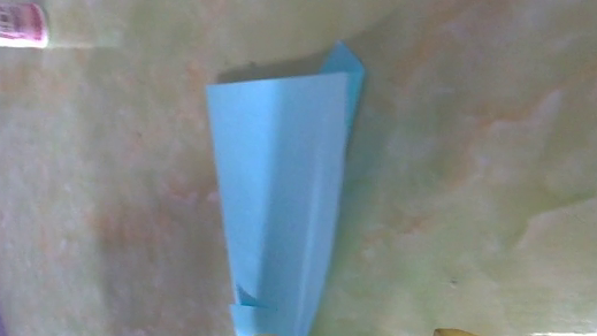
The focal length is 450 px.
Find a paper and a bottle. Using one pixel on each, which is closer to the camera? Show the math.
Paper: at (281, 130), depth ≈ 17.8 cm
Bottle: at (5, 24), depth ≈ 28.4 cm
Depths: 17.8 < 28.4
Closer to the camera: paper
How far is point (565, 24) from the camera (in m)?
0.11
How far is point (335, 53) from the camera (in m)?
0.16
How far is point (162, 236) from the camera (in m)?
0.26
